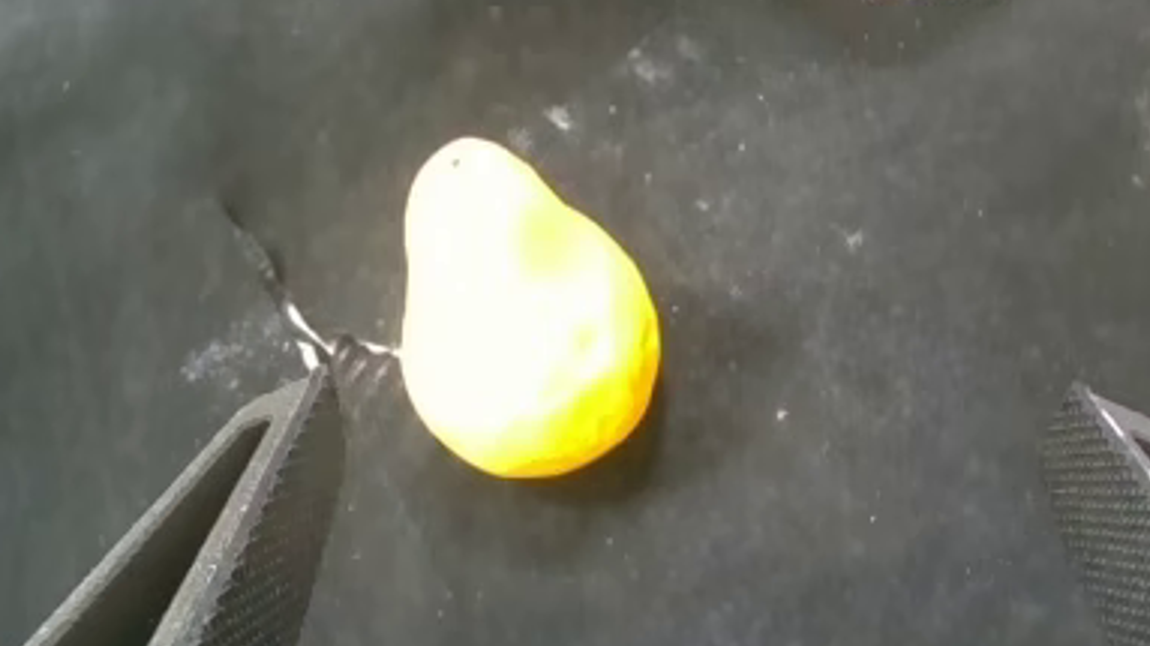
Width of the yellow pear please. Tell me briefly.
Answer:
6.4 centimetres, roughly.
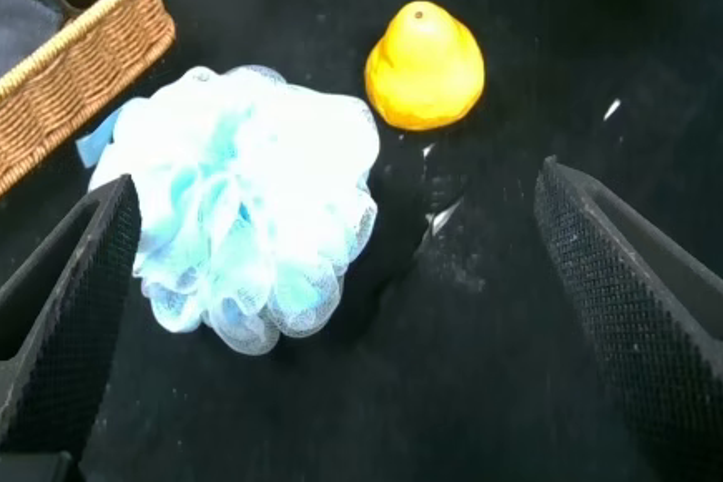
Width of the lumpy yellow pear please. Tell me briefly.
Answer:
6.9 centimetres, roughly.
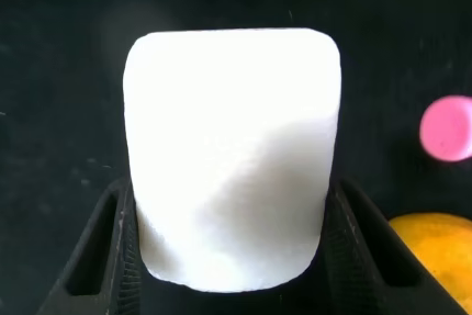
Width of the white soap bar please. Tell me briefly.
Answer:
5.4 centimetres, roughly.
